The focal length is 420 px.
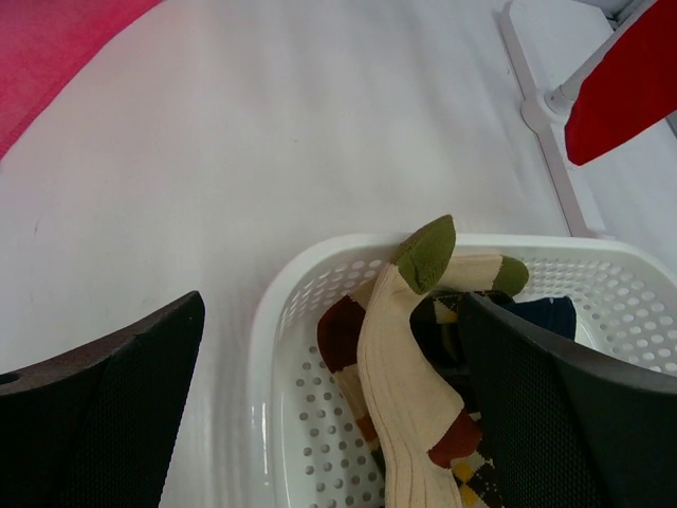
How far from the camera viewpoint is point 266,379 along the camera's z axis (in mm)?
190

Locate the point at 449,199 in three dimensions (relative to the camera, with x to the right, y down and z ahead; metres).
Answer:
(0.105, -0.054, 0.397)

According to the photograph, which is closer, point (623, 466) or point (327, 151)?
point (623, 466)

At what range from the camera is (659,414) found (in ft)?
0.192

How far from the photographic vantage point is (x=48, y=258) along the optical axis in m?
0.256

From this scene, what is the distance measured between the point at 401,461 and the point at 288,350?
0.101 metres

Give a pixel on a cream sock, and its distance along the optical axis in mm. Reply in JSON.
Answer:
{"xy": [407, 348], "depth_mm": 267}

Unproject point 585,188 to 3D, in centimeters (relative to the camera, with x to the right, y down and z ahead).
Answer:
(26.8, -7.3, 44.8)

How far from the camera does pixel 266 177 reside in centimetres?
33.6

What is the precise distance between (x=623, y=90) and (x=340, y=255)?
0.292 meters

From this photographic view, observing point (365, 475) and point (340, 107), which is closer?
point (365, 475)

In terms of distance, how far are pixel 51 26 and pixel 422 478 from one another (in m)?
0.387

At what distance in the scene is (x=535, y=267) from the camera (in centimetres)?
31.3

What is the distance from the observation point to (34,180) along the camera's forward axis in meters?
0.272

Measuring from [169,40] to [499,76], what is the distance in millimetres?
383

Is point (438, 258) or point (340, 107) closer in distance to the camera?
point (438, 258)

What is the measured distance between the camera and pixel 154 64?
344 millimetres

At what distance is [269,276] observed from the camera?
0.302 metres
